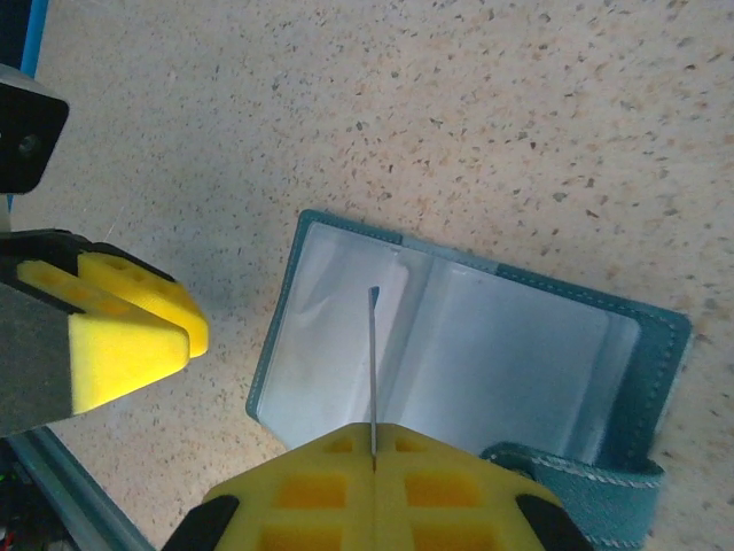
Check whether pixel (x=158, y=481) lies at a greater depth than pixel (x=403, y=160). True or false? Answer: true
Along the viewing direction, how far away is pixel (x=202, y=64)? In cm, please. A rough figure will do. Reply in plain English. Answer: About 29 cm from the camera.
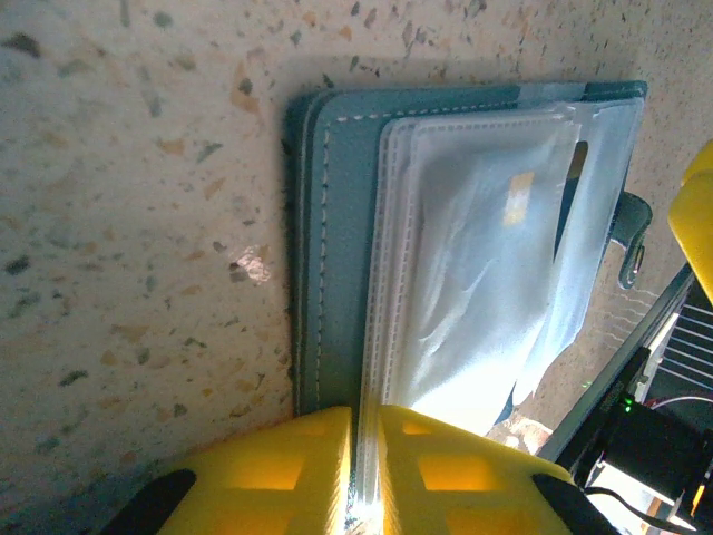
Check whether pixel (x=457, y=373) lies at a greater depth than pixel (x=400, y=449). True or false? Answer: true
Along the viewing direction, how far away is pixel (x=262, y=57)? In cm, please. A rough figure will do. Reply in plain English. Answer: About 6 cm from the camera.
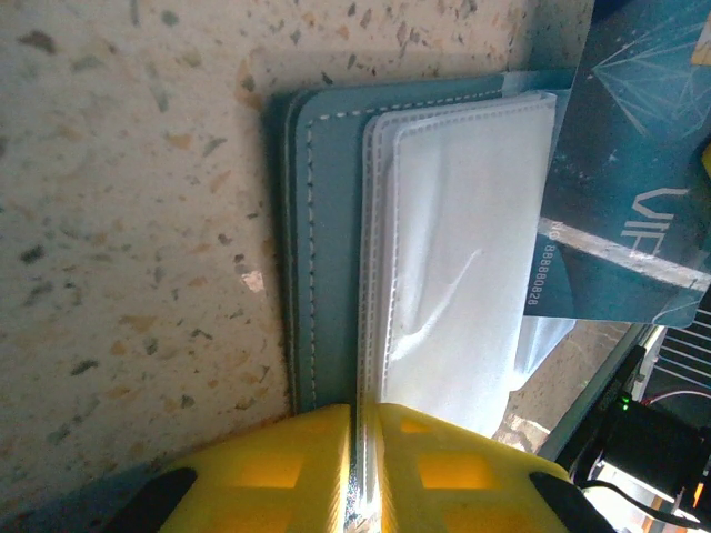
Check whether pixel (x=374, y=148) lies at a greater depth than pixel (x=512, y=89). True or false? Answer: false
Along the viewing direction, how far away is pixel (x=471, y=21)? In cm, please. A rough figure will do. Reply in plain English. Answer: About 9 cm from the camera.
